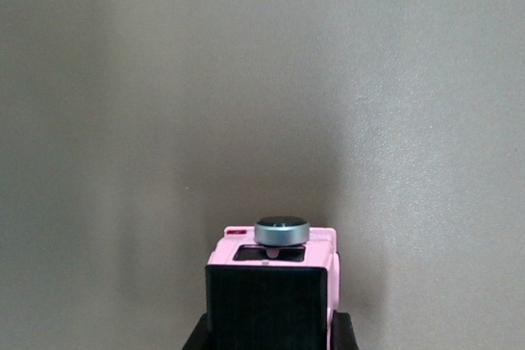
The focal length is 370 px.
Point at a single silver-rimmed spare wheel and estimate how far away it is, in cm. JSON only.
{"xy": [283, 231], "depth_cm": 13.1}
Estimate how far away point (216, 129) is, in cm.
17.0
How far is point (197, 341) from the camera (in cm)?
13.5
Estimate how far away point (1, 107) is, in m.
0.175
